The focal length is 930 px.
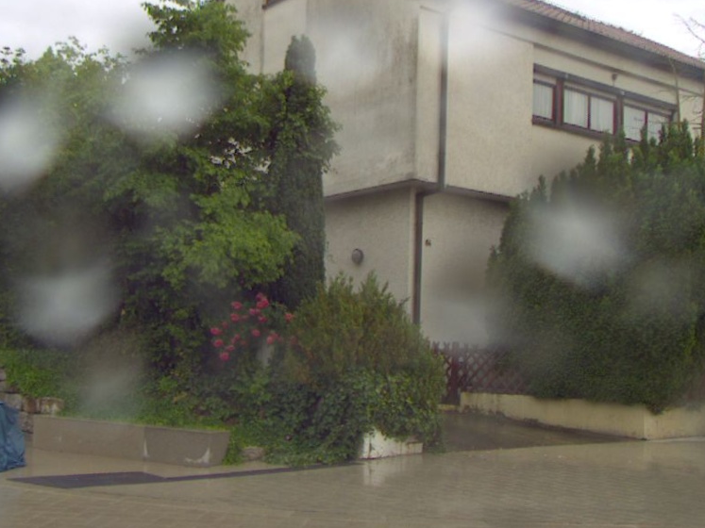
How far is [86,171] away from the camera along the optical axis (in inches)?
548

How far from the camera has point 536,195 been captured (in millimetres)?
15441

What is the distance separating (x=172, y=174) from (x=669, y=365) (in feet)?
25.1

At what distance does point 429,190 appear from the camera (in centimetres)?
1684

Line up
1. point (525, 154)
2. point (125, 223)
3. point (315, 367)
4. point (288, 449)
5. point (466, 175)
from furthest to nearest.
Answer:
point (525, 154), point (466, 175), point (125, 223), point (315, 367), point (288, 449)

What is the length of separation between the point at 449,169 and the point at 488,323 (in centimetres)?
271

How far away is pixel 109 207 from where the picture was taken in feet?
47.1

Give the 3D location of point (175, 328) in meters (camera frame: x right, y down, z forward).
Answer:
(-2.43, 0.84, 12.54)

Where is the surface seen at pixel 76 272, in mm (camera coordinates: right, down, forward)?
(-4745, 112, 15582)

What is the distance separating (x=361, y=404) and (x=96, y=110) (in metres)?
5.00

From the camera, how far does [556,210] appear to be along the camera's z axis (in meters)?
15.1

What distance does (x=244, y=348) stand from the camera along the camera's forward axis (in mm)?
12734

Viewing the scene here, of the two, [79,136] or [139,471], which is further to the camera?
[79,136]

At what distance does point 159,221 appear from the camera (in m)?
11.8

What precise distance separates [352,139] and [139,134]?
5.54m

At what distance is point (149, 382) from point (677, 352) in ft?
25.0

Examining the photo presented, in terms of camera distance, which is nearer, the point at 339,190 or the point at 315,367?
the point at 315,367

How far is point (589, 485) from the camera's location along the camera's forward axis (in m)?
14.3

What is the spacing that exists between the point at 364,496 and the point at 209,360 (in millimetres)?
3643

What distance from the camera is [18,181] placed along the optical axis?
13218mm

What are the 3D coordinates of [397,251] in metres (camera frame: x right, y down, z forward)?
(0.73, -0.20, 16.44)

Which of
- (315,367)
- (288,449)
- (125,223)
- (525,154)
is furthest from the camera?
(525,154)

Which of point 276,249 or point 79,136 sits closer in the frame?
point 276,249
